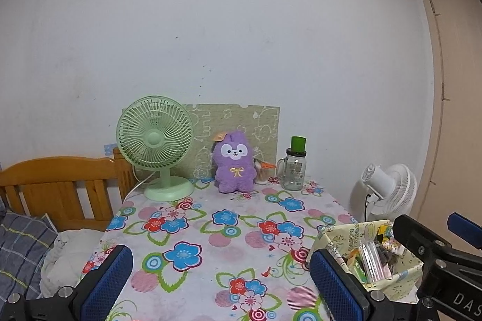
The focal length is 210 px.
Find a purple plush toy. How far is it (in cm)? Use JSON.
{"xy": [234, 163], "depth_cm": 70.0}
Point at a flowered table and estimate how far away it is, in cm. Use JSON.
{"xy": [204, 272], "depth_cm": 39.1}
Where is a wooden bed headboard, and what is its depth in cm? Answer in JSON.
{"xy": [58, 183], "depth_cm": 74.2}
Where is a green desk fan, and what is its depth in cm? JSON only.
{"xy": [158, 148], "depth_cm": 54.9}
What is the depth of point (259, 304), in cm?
31.9
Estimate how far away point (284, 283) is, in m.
0.359
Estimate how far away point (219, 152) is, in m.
0.723
